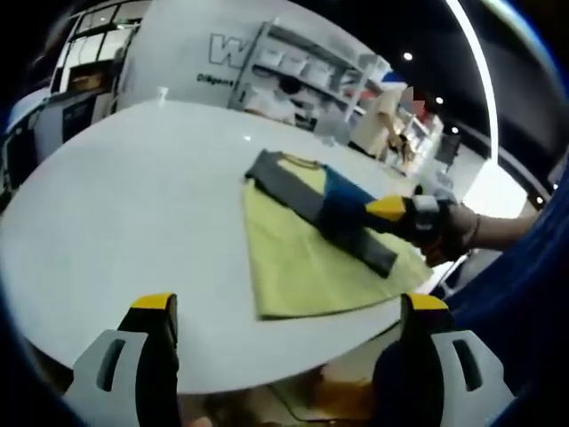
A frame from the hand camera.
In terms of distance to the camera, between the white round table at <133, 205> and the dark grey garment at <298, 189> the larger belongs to the dark grey garment.
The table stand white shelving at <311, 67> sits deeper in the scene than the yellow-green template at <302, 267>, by 165.7 cm.
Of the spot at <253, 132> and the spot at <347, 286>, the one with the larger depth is the spot at <253, 132>.
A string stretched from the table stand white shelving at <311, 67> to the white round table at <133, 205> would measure 256.2 cm.
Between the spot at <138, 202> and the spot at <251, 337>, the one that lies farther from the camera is the spot at <138, 202>.
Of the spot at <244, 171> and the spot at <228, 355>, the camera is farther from the spot at <244, 171>.
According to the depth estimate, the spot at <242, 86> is 214.9 cm from the camera.
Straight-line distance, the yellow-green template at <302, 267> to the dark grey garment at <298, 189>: 19.3 cm.
